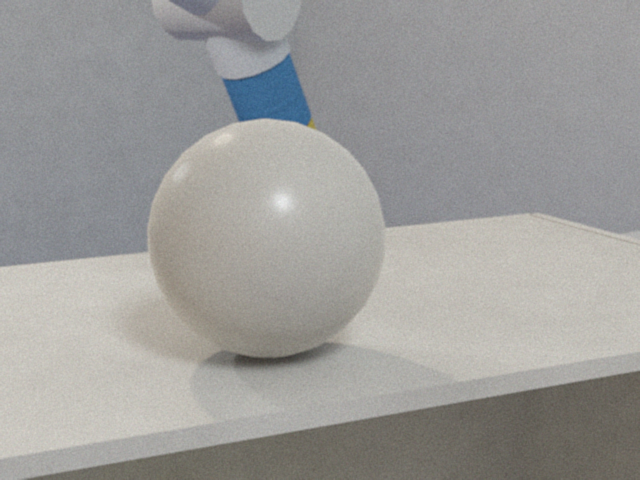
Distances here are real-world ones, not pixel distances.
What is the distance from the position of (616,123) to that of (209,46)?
6.842 feet

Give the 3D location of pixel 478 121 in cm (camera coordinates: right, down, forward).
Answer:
(45.2, -33.8, 333.5)

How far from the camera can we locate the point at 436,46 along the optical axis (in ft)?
11.285

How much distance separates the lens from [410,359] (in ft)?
1.077

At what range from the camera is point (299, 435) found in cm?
51.3

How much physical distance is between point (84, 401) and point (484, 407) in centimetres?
29.4

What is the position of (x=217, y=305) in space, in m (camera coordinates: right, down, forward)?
(-0.027, 0.017, 0.303)

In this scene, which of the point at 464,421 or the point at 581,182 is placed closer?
the point at 464,421

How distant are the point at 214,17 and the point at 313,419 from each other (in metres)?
0.732

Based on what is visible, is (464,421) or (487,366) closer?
(487,366)

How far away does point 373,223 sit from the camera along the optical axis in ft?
1.032

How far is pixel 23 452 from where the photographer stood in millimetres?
263

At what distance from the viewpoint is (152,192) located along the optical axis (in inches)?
148.59

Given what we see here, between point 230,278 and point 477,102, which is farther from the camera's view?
point 477,102

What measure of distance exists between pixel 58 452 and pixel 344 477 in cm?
27.8

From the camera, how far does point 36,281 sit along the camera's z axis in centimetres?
42.5

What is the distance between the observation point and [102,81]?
3612 mm
